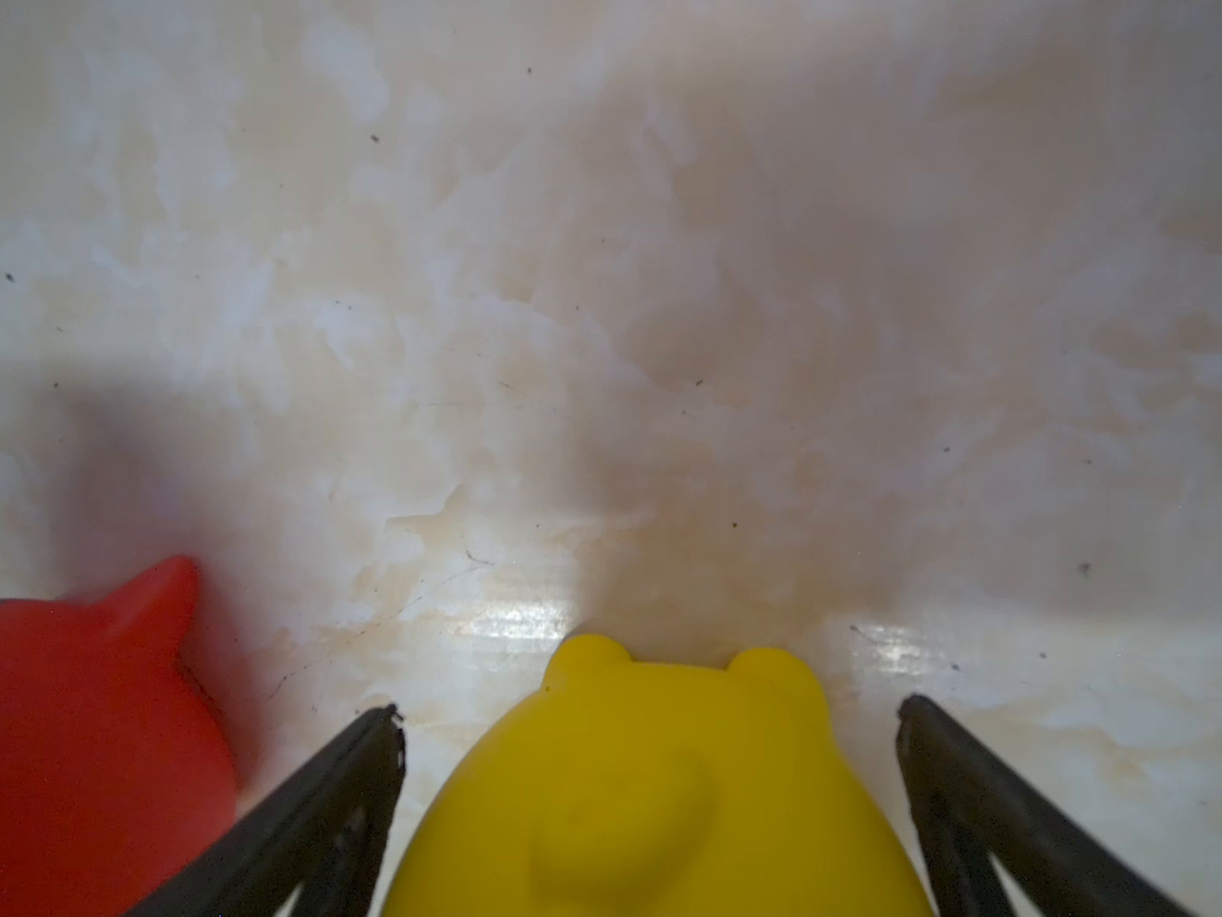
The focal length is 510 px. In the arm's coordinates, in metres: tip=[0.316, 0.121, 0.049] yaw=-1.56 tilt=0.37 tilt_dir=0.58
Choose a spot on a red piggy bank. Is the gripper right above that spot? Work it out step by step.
Red piggy bank: at (82, 766)
Going straight down, the gripper lands at: (682, 624)
Gap right in the image ≈ -0.131 m
Gap up in the image ≈ -0.025 m
Image right, in the arm's axes = (cos(yaw), sin(yaw)) = (cos(-1.56), sin(-1.56)) = (0.011, -1.000)
Image up, in the arm's axes = (-sin(yaw), cos(yaw)) = (1.000, 0.011)
Move = gap right * image right + gap up * image up = -0.131 * (0.011, -1.000) + (-0.025) * (1.000, 0.011) = (-0.026, 0.131) m
New position = tip + move = (0.316, 0.121) + (-0.026, 0.131) = (0.290, 0.252) m
Length of the move = sqrt((-0.026)^2 + 0.131^2) = 0.134 m
Lined up (within 0.02 m)? 0.134 >= 0.02, so no
